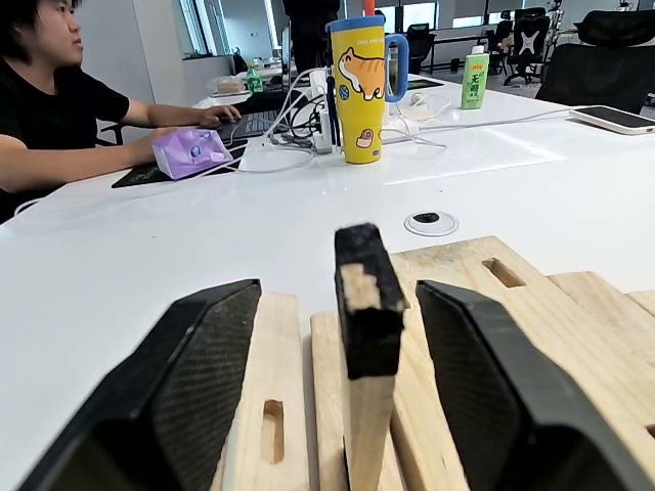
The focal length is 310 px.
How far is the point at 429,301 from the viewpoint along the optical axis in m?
0.09

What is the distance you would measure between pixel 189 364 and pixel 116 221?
492 millimetres

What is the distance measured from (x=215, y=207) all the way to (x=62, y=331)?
250mm

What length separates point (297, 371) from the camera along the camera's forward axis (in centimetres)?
18.2

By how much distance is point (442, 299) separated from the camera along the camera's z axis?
78mm

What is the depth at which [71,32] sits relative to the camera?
764 mm

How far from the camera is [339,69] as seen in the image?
1.611 feet

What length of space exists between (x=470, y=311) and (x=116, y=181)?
757 mm

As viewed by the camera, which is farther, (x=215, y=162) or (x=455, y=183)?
(x=215, y=162)

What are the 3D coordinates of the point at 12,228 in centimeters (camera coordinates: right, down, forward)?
(-49.5, -6.0, 47.2)

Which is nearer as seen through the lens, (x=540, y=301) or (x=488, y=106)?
(x=540, y=301)

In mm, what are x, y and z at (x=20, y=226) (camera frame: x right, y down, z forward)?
(-486, -63, 477)

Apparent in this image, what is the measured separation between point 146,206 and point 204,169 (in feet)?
0.51

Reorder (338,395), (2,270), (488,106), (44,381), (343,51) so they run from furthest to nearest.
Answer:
(488,106) > (343,51) > (2,270) > (44,381) > (338,395)

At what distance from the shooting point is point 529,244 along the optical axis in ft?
0.98

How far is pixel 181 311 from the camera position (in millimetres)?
70

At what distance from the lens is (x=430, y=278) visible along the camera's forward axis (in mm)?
235
